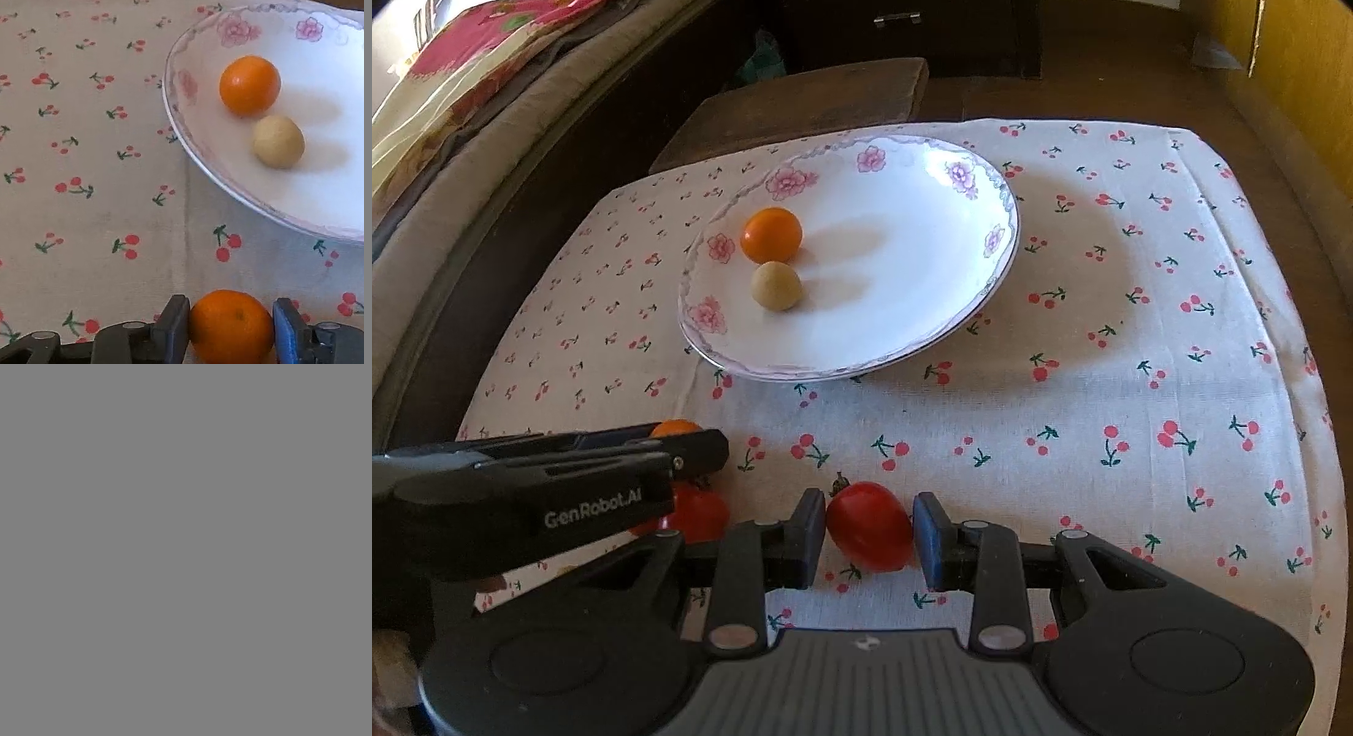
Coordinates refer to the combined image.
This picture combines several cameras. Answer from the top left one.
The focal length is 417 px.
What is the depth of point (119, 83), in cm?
23.8
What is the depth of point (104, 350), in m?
0.089
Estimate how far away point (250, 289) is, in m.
0.184
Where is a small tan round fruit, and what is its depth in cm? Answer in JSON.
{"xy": [278, 141], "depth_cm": 20.0}
